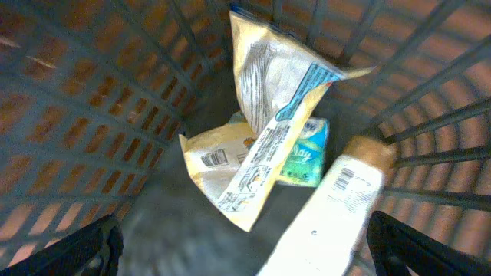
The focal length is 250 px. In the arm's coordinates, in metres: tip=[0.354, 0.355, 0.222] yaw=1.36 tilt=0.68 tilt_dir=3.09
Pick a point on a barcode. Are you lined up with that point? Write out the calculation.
Barcode: pixel (215, 158)
Spot straight below the gripper: (267, 205)
Offset right in the image ≈ -0.050 m
Offset up in the image ≈ 0.048 m
Image right, in the arm's axes = (cos(yaw), sin(yaw)) = (cos(1.36), sin(1.36)) = (0.209, 0.978)
Image up, in the arm's axes = (-sin(yaw), cos(yaw)) = (-0.978, 0.209)
Move = offset right × image right + offset up × image up = -0.050 × (0.209, 0.978) + 0.048 × (-0.978, 0.209) = (-0.057, -0.039) m
Target = tip + move = (0.354, 0.355) + (-0.057, -0.039) = (0.297, 0.316) m
Length of the move = √((-0.057)² + (-0.039)²) = 0.069 m
Lined up (within 0.02 m)? 0.069 ≥ 0.02, so no
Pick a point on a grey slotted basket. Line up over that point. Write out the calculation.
Grey slotted basket: pixel (111, 64)
Spot straight below the gripper: (267, 205)
Offset right in the image ≈ -0.101 m
Offset up in the image ≈ 0.100 m
Image right, in the arm's axes = (cos(yaw), sin(yaw)) = (cos(1.36), sin(1.36)) = (0.209, 0.978)
Image up, in the arm's axes = (-sin(yaw), cos(yaw)) = (-0.978, 0.209)
Move = offset right × image right + offset up × image up = -0.101 × (0.209, 0.978) + 0.100 × (-0.978, 0.209) = (-0.119, -0.078) m
Target = tip + move = (0.354, 0.355) + (-0.119, -0.078) = (0.235, 0.277) m
Length of the move = √((-0.119)² + (-0.078)²) = 0.142 m
Already lined up (within 0.02 m)? 0.142 ≥ 0.02, so no
